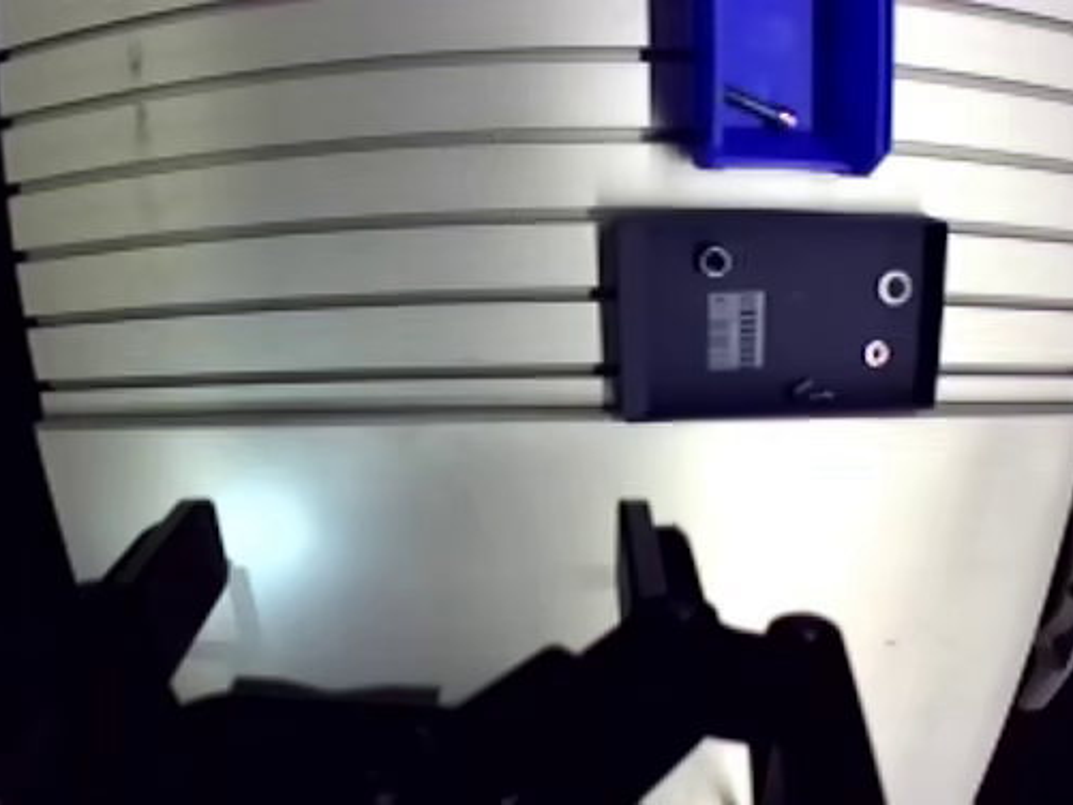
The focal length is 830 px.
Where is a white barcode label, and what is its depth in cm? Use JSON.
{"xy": [737, 309], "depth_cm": 50.6}
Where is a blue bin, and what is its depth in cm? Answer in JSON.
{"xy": [791, 54], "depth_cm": 45.3}
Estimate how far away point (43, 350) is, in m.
0.518
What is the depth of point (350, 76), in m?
0.459
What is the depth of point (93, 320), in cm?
51.9
